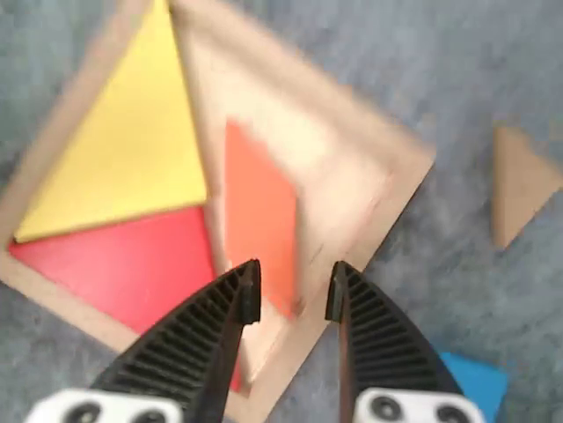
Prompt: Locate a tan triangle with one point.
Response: (519, 181)

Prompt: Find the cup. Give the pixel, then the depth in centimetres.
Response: Not in the image

